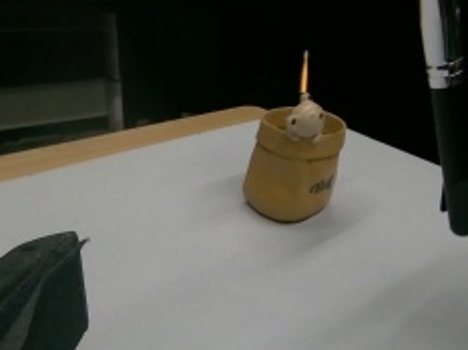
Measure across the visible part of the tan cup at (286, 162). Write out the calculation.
True span ≈ 7.6 cm
Endpoints: (251, 153), (337, 176)
Apparent span = sqrt((337 - 251)^2 + (176 - 153)^2) = 89 px
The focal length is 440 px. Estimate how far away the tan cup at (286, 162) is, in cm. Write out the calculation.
Depth = focal length * true span / apparent span = 440 * 7.6 / 89 = 37.6 cm
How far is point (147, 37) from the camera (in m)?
1.825
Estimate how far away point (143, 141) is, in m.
0.534
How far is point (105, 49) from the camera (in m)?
1.673
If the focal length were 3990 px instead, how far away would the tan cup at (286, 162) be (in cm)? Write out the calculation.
Depth = focal length * true span / apparent span = 3990 * 7.6 / 89 = 340.7 cm
